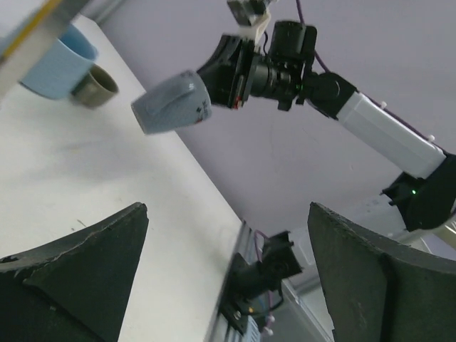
1. How far is the mug at column 178, row 103 laterally from where the fingertips are? No need to be exact.
Left 62 mm
2. Relative to where the hand is now, is the light blue cup at column 65, row 64 left or right?
Left
3. Is the light blue cup at column 65, row 64 still farther away than 600 mm along the line the tool tip is pointing? True or false?
False
4. From where this photo was taken, how far away is the mug at column 178, row 103? No need to be exact.
334 mm
